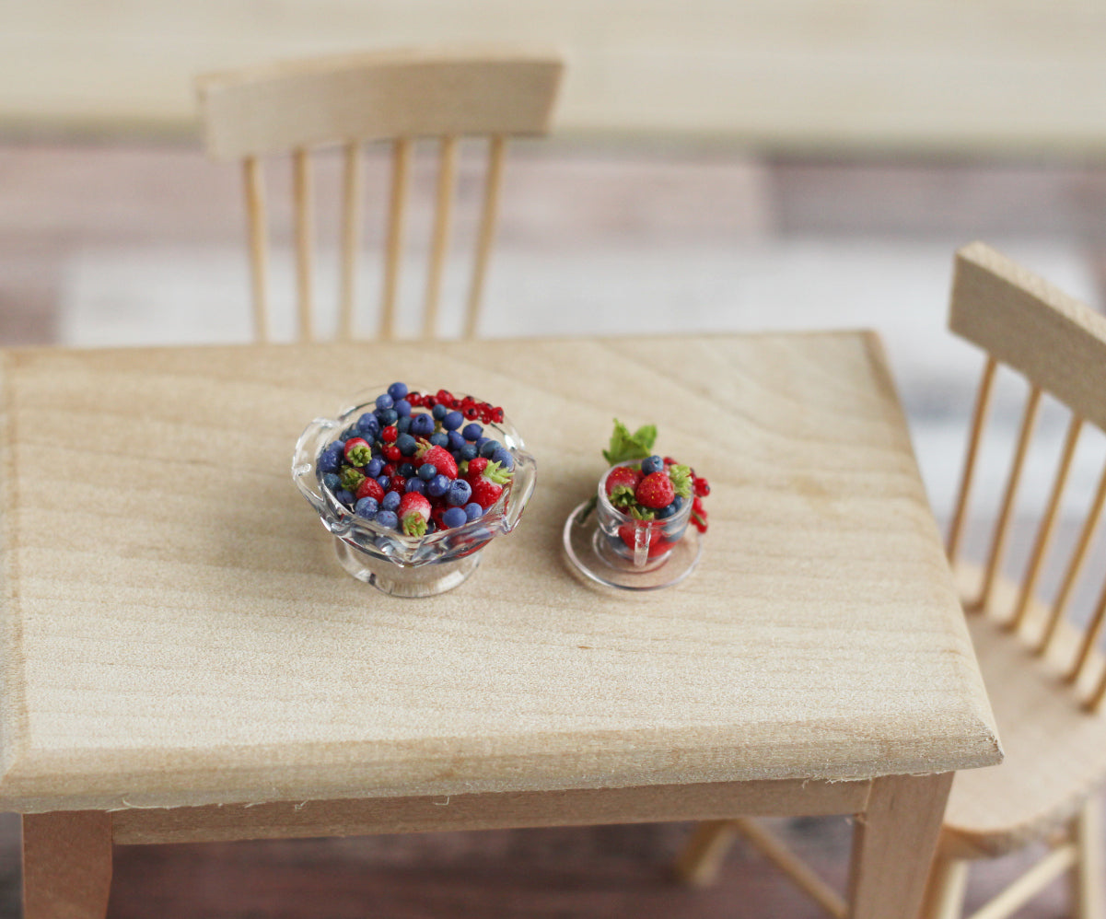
How long is the glass saucer at pixel x=618, y=567 (meters)?
0.015 m
What's the berry pile at pixel x=418, y=462's width (meters)?
0.020 m
How wide must the gripper open to fit around the chair backrest at pixel x=359, y=122?
1. 0.025 m
2. 0.014 m
3. 0.073 m
4. 0.043 m
4
The fluted glass bowl at pixel x=394, y=545 width?
1. 0.051 m
2. 0.023 m
3. 0.011 m
2
Give me the depth of the berry pile at pixel x=418, y=462.
1. 0.206 m
2. 0.147 m
1
